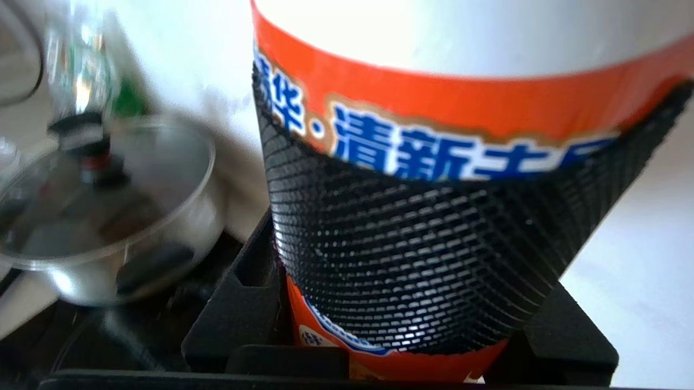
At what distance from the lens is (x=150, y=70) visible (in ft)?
1.575

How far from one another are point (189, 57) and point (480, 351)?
1.461 feet

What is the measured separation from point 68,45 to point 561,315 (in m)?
0.675

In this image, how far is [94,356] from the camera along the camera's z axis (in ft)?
1.259

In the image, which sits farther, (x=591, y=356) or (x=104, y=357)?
(x=104, y=357)

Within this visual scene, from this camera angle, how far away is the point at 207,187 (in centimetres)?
42.4

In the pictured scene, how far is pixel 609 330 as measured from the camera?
306mm

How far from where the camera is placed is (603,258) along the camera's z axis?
27.0cm

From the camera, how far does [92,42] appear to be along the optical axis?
0.486m

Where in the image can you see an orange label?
(460, 92)

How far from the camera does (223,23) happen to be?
344mm

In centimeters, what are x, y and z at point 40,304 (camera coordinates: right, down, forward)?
(-37.7, 12.9, 42.6)

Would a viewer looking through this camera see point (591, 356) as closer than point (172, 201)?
Yes

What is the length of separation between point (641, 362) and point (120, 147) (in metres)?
0.633

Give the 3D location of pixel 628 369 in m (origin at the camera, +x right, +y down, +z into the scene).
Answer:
(0.255, 0.154, 0.317)

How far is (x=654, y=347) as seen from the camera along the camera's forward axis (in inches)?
11.31

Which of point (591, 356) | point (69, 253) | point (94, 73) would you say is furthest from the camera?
point (94, 73)

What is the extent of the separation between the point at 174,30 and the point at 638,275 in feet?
1.650

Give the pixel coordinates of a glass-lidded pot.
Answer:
(102, 206)
